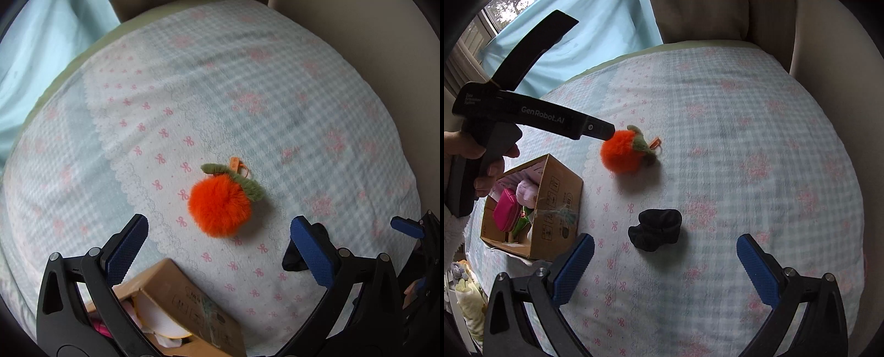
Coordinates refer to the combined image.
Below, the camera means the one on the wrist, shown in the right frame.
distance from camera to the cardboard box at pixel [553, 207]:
22.3 cm
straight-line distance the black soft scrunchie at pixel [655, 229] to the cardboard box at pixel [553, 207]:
16.7 cm
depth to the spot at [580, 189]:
30.2 cm
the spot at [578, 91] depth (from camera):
48.3 cm
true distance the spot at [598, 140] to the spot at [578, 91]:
32.7 cm
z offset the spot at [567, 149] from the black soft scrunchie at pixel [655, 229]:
16.9 cm
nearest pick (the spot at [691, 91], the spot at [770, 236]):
the spot at [770, 236]
